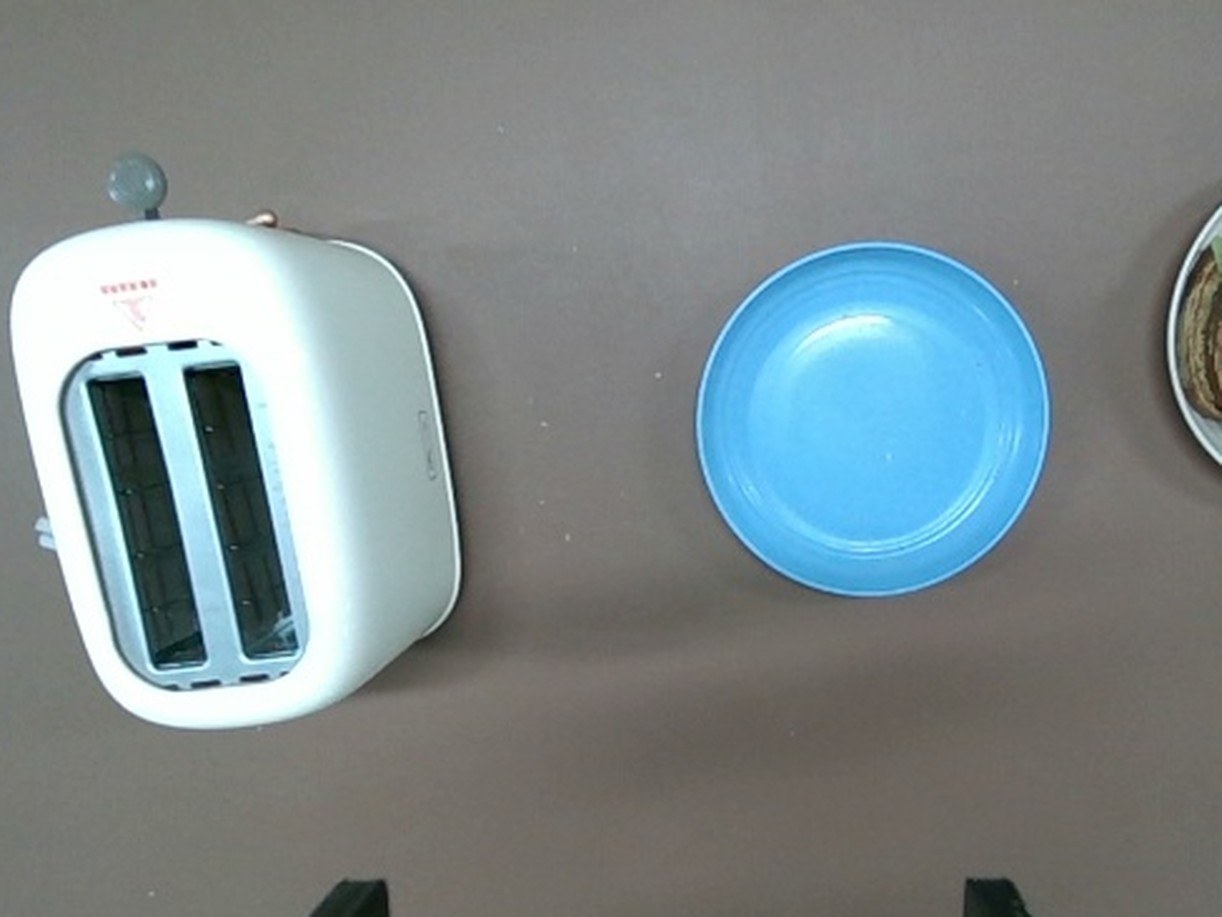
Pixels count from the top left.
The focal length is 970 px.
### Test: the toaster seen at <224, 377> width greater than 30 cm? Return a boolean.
False

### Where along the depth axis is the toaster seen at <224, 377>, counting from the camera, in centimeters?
42.5 cm.

